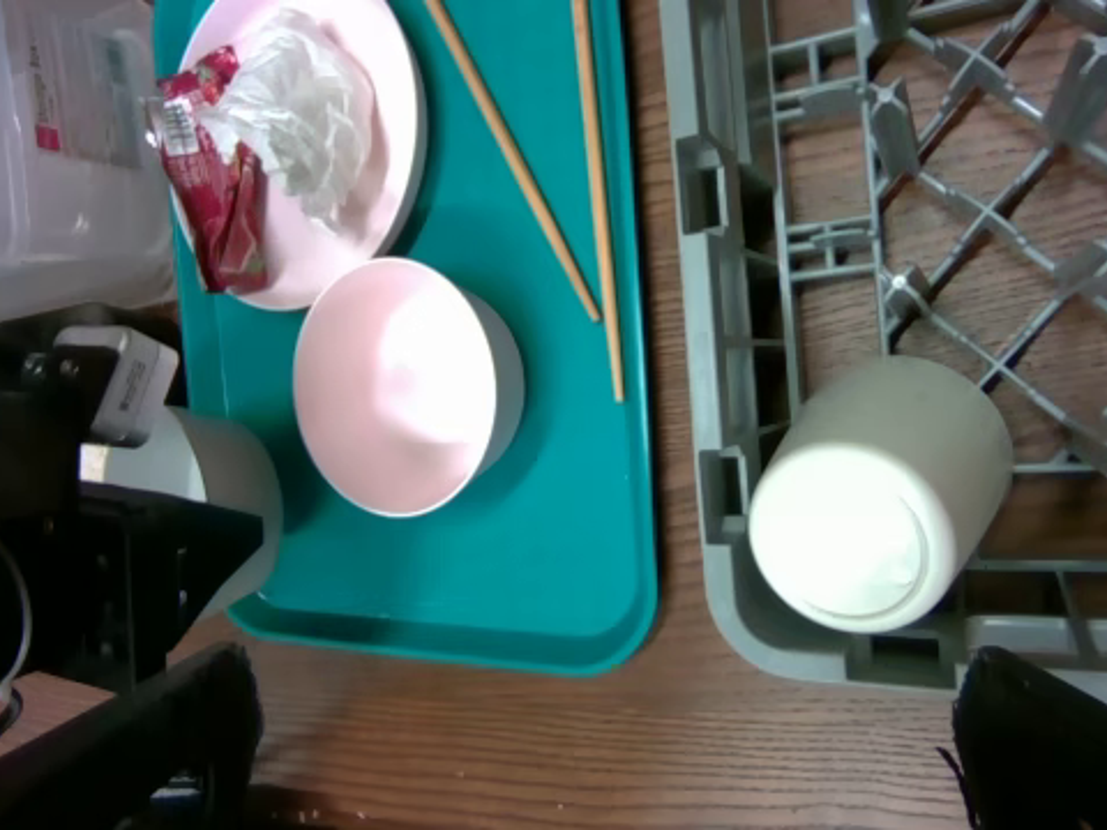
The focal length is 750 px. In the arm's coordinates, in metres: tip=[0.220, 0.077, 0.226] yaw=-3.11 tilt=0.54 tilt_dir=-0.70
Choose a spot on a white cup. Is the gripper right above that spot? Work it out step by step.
White cup: pixel (884, 483)
Spot straight below the gripper: (787, 506)
Offset right in the image ~ 0.024 m
Offset up in the image ~ 0.008 m
Image right, in the arm's axes = (cos(yaw), sin(yaw)) = (cos(-3.11), sin(-3.11)) = (-1.000, -0.032)
Image up, in the arm's axes = (-sin(yaw), cos(yaw)) = (0.032, -1.000)
Move = offset right * image right + offset up * image up = 0.024 * (-1.000, -0.032) + 0.008 * (0.032, -1.000) = (-0.024, -0.009) m
New position = tip + move = (0.220, 0.077) + (-0.024, -0.009) = (0.196, 0.068) m
Length of the move = sqrt((-0.024)**2 + (-0.009)**2) = 0.026 m
Lined up (within 0.02 m)? 0.026 >= 0.02, so no
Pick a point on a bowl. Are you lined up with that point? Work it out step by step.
Bowl: pixel (409, 370)
Spot straight below the gripper: (787, 506)
Offset right in the image ~ -0.214 m
Offset up in the image ~ 0.033 m
Image right, in the arm's axes = (cos(yaw), sin(yaw)) = (cos(-3.11), sin(-3.11)) = (-1.000, -0.032)
Image up, in the arm's axes = (-sin(yaw), cos(yaw)) = (0.032, -1.000)
Move = offset right * image right + offset up * image up = -0.214 * (-1.000, -0.032) + 0.033 * (0.032, -1.000) = (0.215, -0.026) m
New position = tip + move = (0.220, 0.077) + (0.215, -0.026) = (0.435, 0.051) m
Length of the move = sqrt(0.215**2 + (-0.026)**2) = 0.217 m
Lined up (within 0.02 m)? 0.217 >= 0.02, so no
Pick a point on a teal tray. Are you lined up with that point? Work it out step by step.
Teal tray: pixel (506, 584)
Spot straight below the gripper: (787, 506)
Offset right in the image ~ -0.163 m
Offset up in the image ~ -0.077 m
Image right, in the arm's axes = (cos(yaw), sin(yaw)) = (cos(-3.11), sin(-3.11)) = (-1.000, -0.032)
Image up, in the arm's axes = (-sin(yaw), cos(yaw)) = (0.032, -1.000)
Move = offset right * image right + offset up * image up = -0.163 * (-1.000, -0.032) + (-0.077) * (0.032, -1.000) = (0.161, 0.082) m
New position = tip + move = (0.220, 0.077) + (0.161, 0.082) = (0.381, 0.159) m
Length of the move = sqrt(0.161**2 + 0.082**2) = 0.181 m
Lined up (within 0.02 m)? 0.181 >= 0.02, so no
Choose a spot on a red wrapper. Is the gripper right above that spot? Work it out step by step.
Red wrapper: pixel (220, 187)
Spot straight below the gripper: (787, 506)
Offset right in the image ~ -0.335 m
Offset up in the image ~ 0.134 m
Image right, in the arm's axes = (cos(yaw), sin(yaw)) = (cos(-3.11), sin(-3.11)) = (-1.000, -0.032)
Image up, in the arm's axes = (-sin(yaw), cos(yaw)) = (0.032, -1.000)
Move = offset right * image right + offset up * image up = -0.335 * (-1.000, -0.032) + 0.134 * (0.032, -1.000) = (0.339, -0.123) m
New position = tip + move = (0.220, 0.077) + (0.339, -0.123) = (0.559, -0.046) m
Length of the move = sqrt(0.339**2 + (-0.123)**2) = 0.361 m
Lined up (within 0.02 m)? 0.361 >= 0.02, so no
